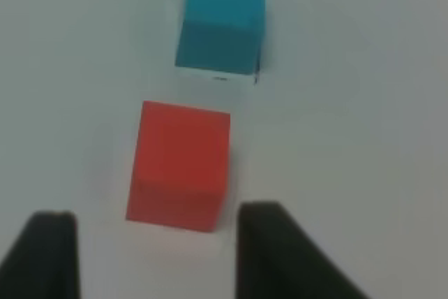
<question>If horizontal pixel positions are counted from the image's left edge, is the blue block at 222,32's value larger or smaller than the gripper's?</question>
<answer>larger</answer>
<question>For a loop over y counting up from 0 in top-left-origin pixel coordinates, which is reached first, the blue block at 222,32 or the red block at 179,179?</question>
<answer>the blue block</answer>
